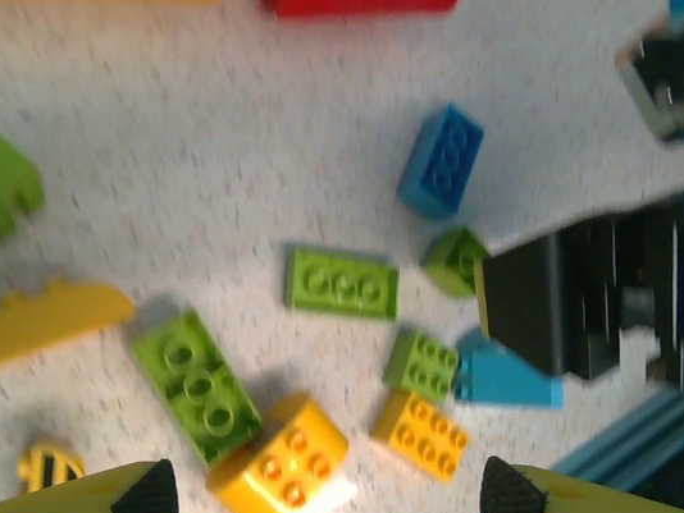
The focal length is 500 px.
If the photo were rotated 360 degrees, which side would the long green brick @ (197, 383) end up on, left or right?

left

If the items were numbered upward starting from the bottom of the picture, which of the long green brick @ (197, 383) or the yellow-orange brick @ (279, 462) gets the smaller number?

the yellow-orange brick

